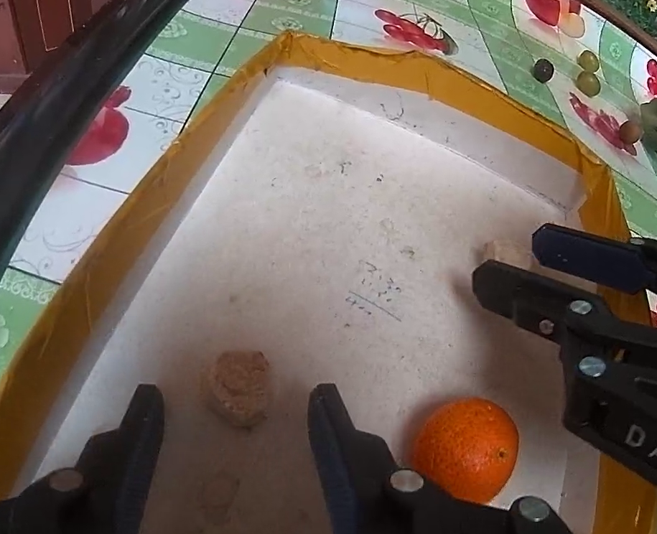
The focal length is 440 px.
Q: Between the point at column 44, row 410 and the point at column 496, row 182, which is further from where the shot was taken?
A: point at column 496, row 182
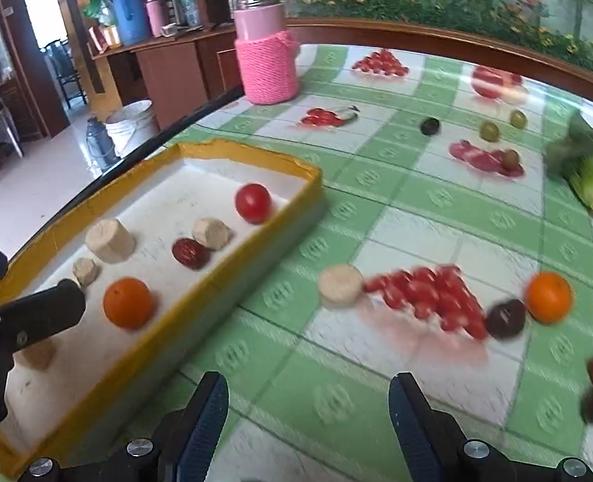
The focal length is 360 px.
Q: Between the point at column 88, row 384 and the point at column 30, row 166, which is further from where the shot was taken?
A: point at column 30, row 166
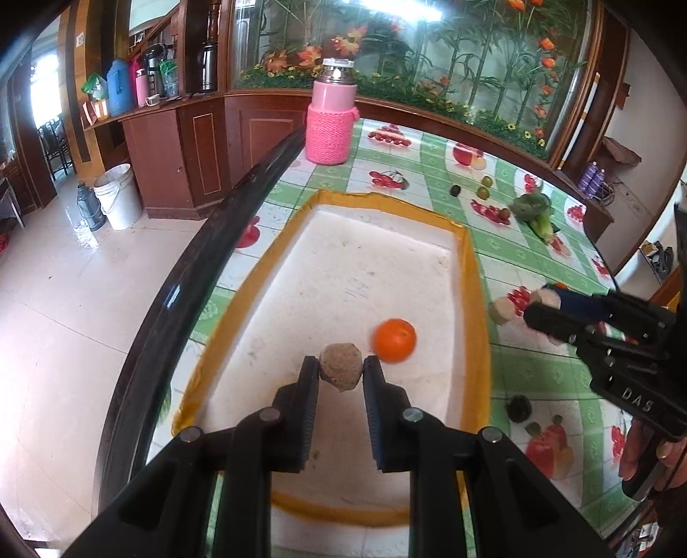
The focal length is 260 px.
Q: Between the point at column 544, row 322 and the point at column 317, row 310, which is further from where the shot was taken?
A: point at column 317, row 310
